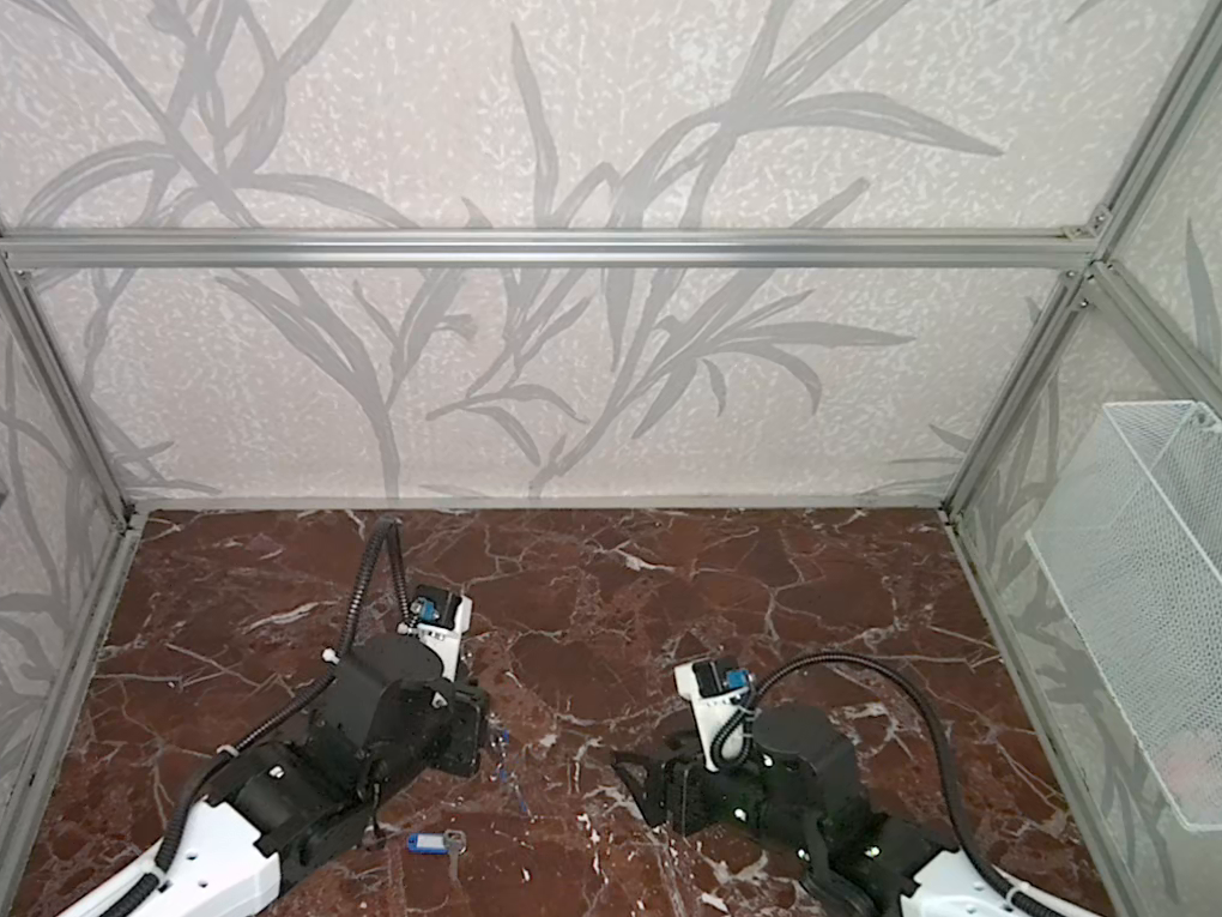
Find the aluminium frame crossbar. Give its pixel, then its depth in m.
(998, 251), 0.976 m
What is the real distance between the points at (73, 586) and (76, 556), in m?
0.041
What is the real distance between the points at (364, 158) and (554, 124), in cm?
19.9
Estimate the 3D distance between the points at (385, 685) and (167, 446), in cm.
79.3
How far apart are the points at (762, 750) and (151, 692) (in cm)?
73.1
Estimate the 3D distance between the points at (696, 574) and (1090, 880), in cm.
53.8
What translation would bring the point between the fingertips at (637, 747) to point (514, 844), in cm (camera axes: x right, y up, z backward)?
-11.5, -11.9, -9.4
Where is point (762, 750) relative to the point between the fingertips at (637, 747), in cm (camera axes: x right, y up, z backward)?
6.3, 3.2, 18.4
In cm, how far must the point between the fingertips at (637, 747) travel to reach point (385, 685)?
35.3
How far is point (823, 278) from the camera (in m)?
1.033
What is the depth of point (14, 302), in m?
0.997
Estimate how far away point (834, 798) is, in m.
0.632
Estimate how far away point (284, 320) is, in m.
1.065
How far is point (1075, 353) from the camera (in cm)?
105.1
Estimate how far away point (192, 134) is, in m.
0.895
